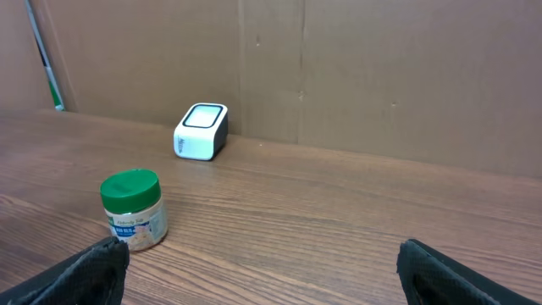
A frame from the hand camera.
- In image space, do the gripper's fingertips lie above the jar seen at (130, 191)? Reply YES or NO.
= NO
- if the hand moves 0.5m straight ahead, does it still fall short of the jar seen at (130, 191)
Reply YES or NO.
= NO
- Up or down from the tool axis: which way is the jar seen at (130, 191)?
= down
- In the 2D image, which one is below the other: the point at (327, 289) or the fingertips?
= the point at (327, 289)
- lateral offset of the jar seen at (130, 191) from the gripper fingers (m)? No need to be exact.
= left by 0.16
